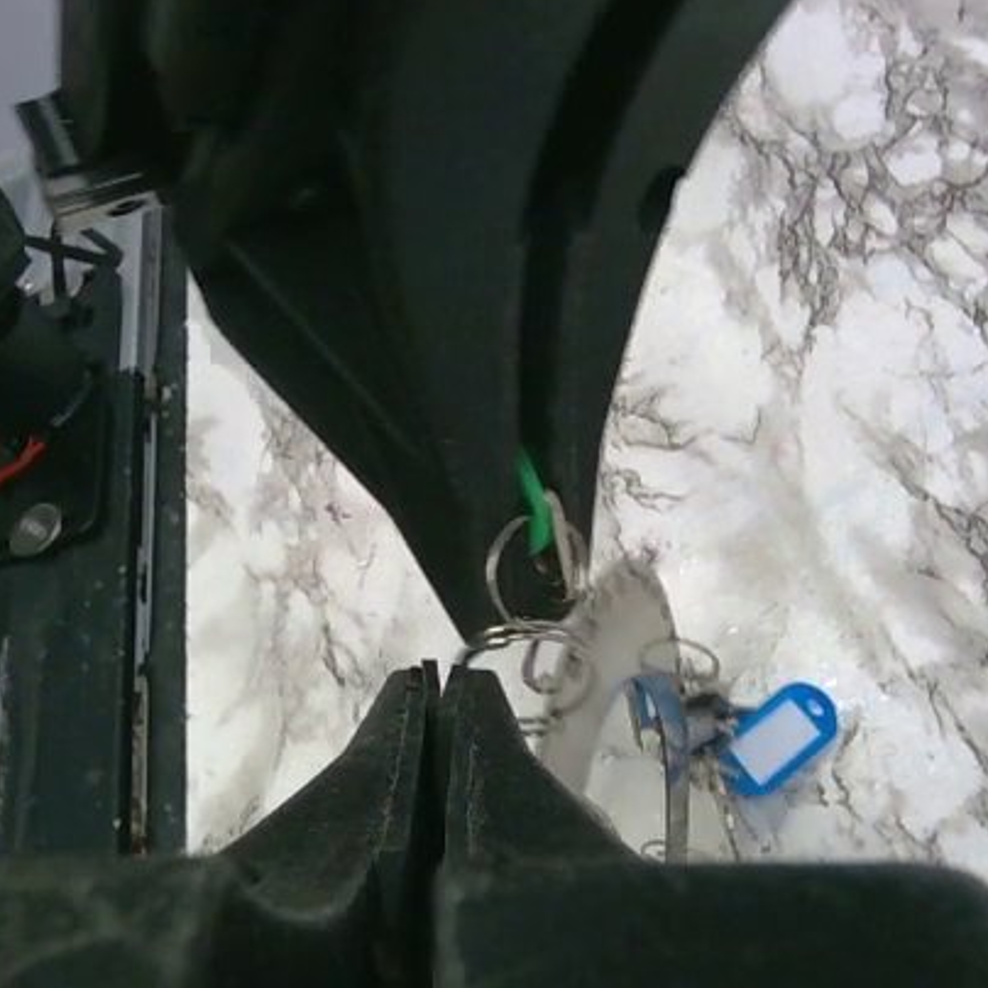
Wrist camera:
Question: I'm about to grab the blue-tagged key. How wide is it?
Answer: 2.1 cm

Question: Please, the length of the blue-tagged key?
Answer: 4.3 cm

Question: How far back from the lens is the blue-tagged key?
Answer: 29.5 cm

